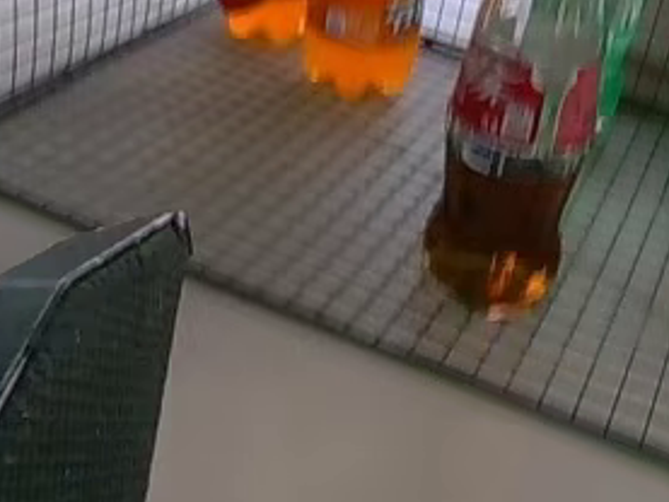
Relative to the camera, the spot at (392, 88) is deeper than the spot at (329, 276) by 11.5 cm.
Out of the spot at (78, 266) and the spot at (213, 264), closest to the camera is the spot at (78, 266).
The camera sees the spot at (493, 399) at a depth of 33.0 cm.
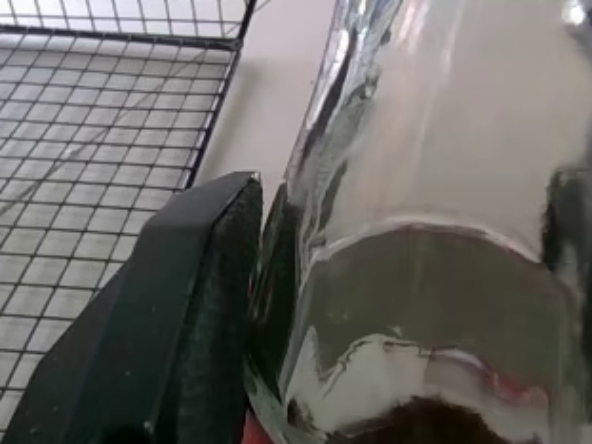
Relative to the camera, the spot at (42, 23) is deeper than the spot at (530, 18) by 29.9 cm.
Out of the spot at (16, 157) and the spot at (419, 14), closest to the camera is the spot at (419, 14).
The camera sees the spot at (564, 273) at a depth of 7.7 cm.
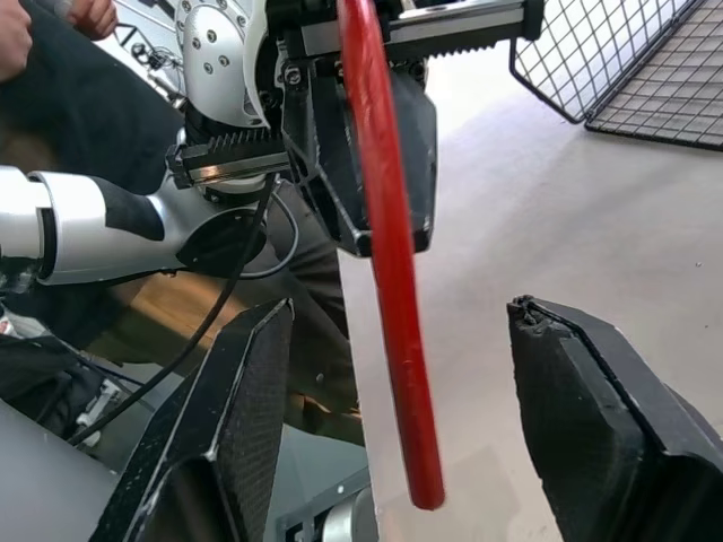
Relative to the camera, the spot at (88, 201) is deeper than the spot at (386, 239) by 20.0 cm.
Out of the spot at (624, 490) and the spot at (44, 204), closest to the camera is the spot at (624, 490).
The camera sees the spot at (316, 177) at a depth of 8.9 cm.
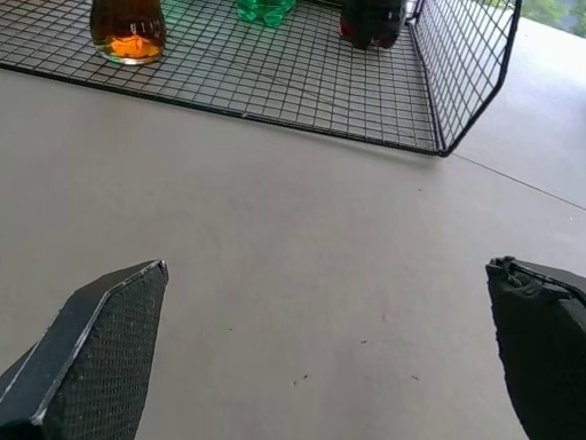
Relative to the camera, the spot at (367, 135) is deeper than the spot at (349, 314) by 12.0 cm.
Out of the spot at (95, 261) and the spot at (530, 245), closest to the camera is the spot at (95, 261).
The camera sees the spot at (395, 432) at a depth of 16.6 cm.
